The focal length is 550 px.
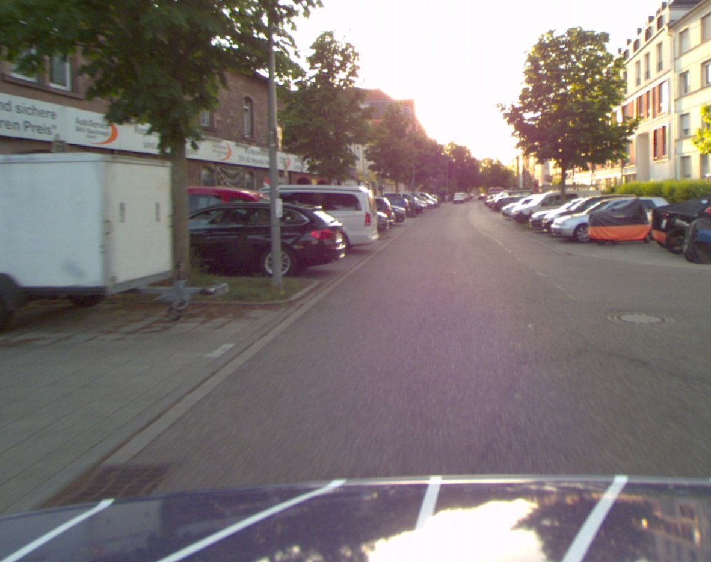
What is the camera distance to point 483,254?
50.4 ft

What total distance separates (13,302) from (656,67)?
153ft

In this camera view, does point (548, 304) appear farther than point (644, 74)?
No

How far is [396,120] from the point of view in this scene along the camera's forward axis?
44.9 m

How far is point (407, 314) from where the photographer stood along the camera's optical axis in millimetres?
7842

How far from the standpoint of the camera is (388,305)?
8.74 metres

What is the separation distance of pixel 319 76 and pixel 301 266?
12139 mm

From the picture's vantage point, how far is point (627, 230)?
50.4ft

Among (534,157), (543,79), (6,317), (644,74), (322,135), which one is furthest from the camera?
(644,74)

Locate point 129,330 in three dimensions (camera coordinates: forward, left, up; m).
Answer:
(7.81, 2.84, -0.57)

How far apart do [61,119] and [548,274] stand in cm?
1342

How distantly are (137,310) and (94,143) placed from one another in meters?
11.3

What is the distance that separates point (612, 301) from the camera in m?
7.91

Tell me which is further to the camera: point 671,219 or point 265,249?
point 671,219

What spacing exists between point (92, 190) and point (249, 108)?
23.2 metres

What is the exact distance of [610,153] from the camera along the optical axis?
21.6 meters

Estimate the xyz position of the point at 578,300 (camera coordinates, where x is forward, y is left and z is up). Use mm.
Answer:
(8162, -3488, -302)

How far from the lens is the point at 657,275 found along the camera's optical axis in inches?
410

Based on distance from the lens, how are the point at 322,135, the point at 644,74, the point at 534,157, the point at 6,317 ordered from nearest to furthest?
the point at 6,317 < the point at 322,135 < the point at 534,157 < the point at 644,74

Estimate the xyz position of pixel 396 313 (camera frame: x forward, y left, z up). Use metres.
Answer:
(8.05, -0.66, -0.43)

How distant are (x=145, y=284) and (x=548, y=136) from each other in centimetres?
2039

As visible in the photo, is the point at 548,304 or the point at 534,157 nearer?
the point at 548,304

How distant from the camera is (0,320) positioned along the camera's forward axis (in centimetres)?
676
